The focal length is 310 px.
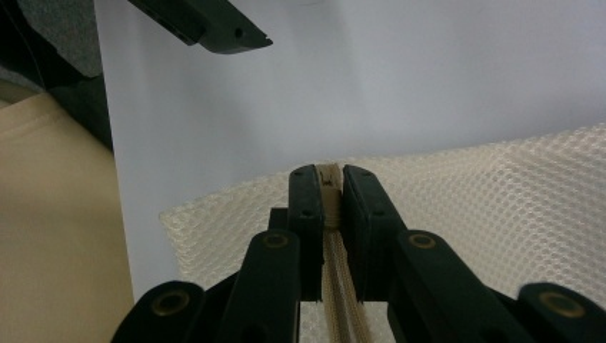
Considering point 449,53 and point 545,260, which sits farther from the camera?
point 449,53

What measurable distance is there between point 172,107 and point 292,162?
71 mm

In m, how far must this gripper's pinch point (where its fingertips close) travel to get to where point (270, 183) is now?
0.036

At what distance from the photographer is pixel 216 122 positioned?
0.164 metres

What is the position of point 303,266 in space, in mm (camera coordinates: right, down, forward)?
(0, 23, 75)

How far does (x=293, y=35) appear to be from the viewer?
16.6 centimetres

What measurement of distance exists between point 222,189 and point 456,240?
11.5 cm

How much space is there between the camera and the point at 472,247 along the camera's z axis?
138mm

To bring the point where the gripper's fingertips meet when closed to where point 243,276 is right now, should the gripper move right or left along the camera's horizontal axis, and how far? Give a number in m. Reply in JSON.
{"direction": "left", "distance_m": 0.020}

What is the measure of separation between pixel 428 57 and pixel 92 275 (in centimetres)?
23.8

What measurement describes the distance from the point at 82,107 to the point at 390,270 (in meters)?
0.276

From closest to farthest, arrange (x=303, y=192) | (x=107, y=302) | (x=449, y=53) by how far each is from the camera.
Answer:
(x=303, y=192) → (x=449, y=53) → (x=107, y=302)

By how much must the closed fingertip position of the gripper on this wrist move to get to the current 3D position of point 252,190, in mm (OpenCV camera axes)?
(-31, 2, 27)

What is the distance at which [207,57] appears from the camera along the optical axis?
167 mm

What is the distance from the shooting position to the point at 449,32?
0.164 meters

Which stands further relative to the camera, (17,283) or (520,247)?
(17,283)

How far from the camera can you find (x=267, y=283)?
56 millimetres

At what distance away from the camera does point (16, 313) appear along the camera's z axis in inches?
6.82

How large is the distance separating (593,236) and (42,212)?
0.278 m

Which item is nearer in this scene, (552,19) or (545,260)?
(545,260)

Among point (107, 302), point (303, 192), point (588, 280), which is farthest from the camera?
point (107, 302)

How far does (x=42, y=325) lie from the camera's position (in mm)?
179

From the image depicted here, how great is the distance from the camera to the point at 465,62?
6.38 inches

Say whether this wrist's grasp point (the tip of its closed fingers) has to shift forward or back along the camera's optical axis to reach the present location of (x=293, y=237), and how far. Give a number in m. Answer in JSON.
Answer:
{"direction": "back", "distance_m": 0.043}

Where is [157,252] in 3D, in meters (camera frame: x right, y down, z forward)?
(-0.076, 0.043, 0.164)

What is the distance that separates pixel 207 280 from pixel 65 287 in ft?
0.369

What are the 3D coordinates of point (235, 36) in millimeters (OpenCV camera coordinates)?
(-20, -41, 94)
